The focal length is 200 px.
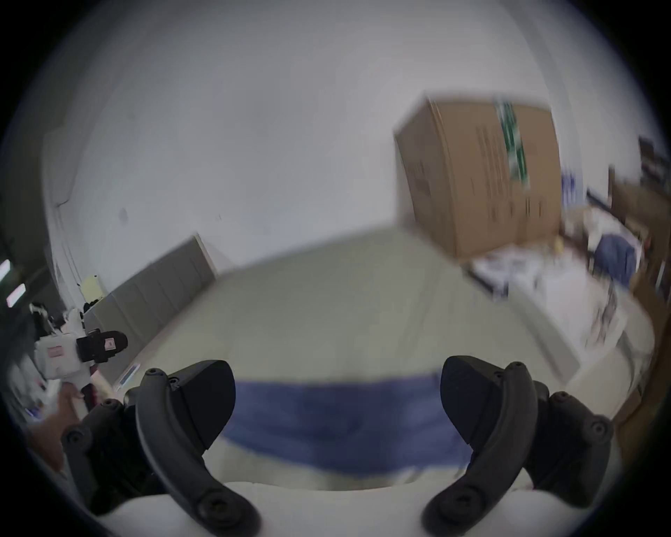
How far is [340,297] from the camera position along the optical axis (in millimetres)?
628

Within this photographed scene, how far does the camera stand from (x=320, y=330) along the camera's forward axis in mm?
514

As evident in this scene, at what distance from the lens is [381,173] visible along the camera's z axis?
1.02m

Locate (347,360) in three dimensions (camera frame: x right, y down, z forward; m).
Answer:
(0.026, 0.198, 0.402)

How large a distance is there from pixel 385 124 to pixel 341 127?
246 mm

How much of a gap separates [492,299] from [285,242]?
1.18 m

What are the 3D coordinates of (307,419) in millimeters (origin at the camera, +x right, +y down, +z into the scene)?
(-51, 274, 292)

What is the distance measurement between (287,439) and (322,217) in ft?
3.64

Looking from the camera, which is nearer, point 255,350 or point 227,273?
point 255,350

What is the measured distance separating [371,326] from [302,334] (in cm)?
19.0

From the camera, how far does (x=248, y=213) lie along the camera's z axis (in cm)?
122.2

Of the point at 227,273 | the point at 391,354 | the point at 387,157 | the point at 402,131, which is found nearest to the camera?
the point at 391,354

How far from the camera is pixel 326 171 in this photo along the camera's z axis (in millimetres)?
1052

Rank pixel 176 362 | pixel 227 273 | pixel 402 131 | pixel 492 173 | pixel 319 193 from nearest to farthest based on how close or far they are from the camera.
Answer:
pixel 492 173
pixel 176 362
pixel 402 131
pixel 319 193
pixel 227 273

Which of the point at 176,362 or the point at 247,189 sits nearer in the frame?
the point at 176,362

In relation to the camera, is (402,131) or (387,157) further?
(387,157)

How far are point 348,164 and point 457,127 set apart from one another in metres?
0.71

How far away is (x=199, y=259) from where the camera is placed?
1263 mm

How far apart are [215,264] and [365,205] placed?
124.1 centimetres

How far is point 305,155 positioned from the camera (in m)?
1.02

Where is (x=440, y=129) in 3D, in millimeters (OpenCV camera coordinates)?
(284, -377, 404)

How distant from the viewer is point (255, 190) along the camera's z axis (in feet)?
3.75

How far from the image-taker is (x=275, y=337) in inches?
21.42
